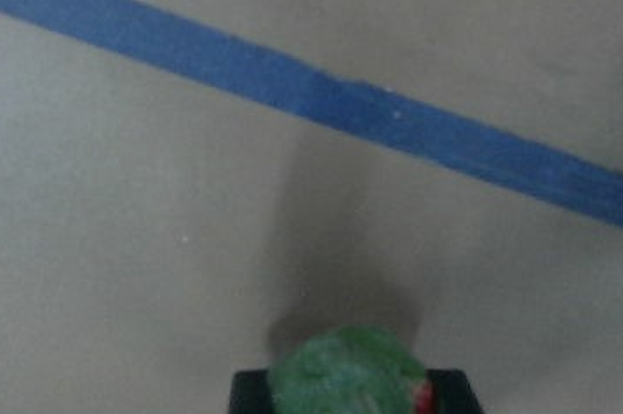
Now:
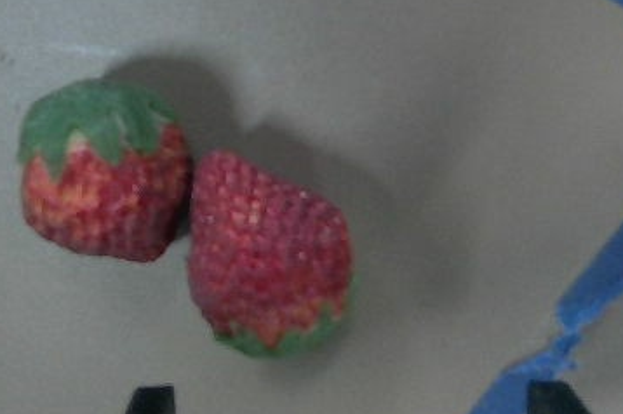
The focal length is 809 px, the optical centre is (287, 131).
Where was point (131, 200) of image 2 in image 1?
moved
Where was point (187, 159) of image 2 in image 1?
moved
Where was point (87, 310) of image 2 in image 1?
out of view
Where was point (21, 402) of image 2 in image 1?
out of view
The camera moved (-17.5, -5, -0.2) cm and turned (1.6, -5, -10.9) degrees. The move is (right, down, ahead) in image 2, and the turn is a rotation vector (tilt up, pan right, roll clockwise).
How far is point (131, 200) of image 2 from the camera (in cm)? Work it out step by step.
Same point in image 1: it moved, so can't triangulate
Estimated depth ≈ 13.9 cm
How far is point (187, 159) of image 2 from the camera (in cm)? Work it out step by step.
Same point in image 1: it moved, so can't triangulate
Estimated depth ≈ 14.9 cm
